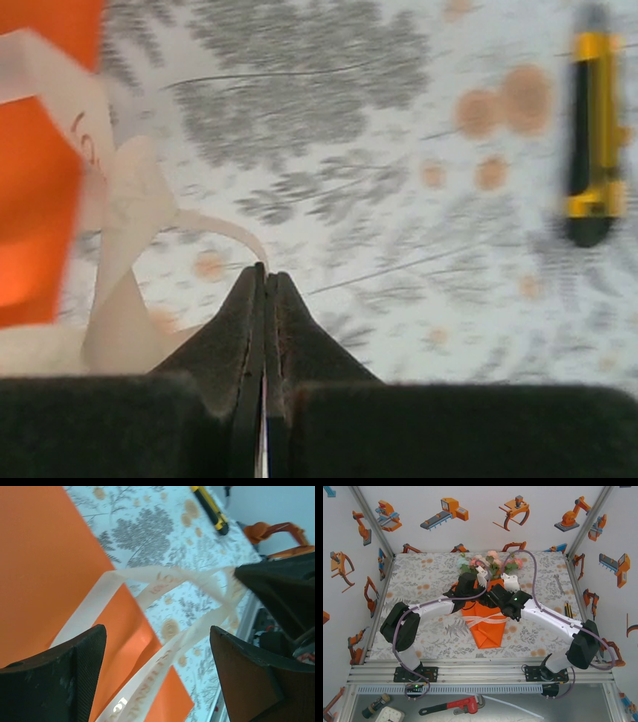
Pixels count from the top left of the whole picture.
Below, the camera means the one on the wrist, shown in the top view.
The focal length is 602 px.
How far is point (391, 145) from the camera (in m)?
0.348
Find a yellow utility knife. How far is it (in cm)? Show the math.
Location: (593, 125)
Edges: (593, 245), (602, 9)
Size in pixels = sqrt((602 - 593)^2 + (245 - 9)^2) = 236 px
True size ≈ 16.4 cm
Depth = focal length * true size / size in pixels = 602 * 16.4 / 236 = 41.8 cm
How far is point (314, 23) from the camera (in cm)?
32.6
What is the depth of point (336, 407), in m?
0.035
